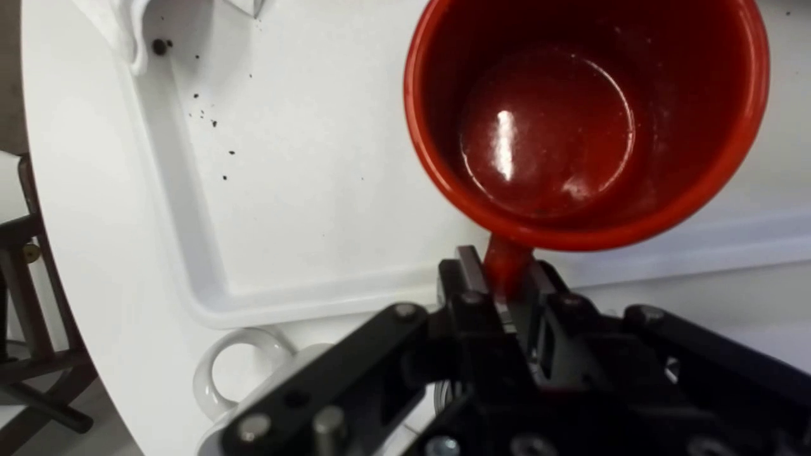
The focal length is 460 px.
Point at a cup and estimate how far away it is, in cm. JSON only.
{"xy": [585, 133], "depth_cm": 17.2}
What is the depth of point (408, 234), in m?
0.291
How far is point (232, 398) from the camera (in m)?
0.364
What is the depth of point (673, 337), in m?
0.112
